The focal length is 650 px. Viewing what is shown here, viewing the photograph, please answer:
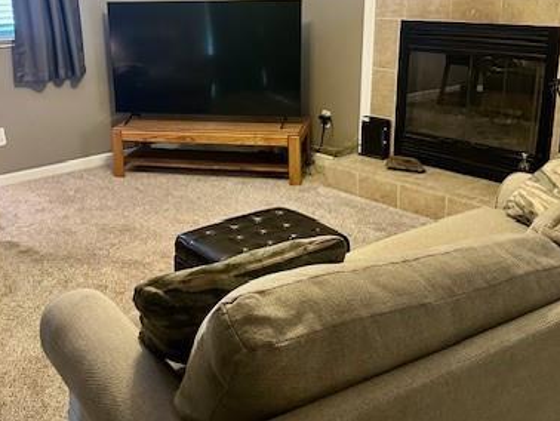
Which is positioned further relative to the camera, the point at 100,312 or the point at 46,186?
the point at 46,186

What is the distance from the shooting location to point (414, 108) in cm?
427

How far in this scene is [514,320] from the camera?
131 centimetres

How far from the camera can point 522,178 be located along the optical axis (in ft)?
9.52

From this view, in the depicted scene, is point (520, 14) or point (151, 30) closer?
point (520, 14)

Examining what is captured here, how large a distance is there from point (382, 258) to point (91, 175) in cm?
381

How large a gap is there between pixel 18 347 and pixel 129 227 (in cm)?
129

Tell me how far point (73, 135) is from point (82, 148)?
0.44 feet

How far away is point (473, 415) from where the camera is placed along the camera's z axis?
122cm

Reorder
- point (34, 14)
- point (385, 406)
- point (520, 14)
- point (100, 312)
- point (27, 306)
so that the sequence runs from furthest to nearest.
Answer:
point (34, 14) → point (520, 14) → point (27, 306) → point (100, 312) → point (385, 406)

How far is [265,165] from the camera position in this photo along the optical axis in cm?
467

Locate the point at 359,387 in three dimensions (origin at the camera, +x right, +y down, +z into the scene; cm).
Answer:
(13, 29, 109)

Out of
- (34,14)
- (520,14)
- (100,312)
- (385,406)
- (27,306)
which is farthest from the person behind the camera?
(34,14)

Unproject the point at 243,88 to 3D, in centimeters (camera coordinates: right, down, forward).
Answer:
(-26, -89, 462)

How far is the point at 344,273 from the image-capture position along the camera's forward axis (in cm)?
119

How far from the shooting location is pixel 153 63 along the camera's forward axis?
4.60 metres

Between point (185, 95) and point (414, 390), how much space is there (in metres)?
3.86

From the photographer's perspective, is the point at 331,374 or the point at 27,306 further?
the point at 27,306

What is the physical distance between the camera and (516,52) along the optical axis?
12.0 ft

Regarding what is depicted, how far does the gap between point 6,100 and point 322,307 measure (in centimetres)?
396

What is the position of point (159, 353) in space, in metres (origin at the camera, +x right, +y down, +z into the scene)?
(-0.26, 0.30, 1.38)

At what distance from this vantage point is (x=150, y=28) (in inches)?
178

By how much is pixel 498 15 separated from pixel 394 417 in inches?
123
